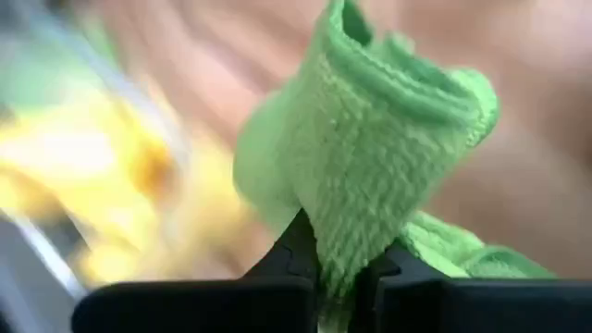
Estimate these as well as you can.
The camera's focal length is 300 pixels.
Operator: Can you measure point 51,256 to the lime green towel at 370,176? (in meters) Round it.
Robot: 0.31 metres
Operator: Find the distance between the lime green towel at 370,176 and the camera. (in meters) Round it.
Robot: 0.07 metres
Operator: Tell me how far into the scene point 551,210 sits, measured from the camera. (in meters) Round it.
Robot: 0.24 metres
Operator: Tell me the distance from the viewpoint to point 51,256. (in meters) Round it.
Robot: 0.26 metres
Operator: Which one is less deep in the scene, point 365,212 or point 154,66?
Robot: point 365,212
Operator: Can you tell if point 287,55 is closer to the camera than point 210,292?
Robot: no
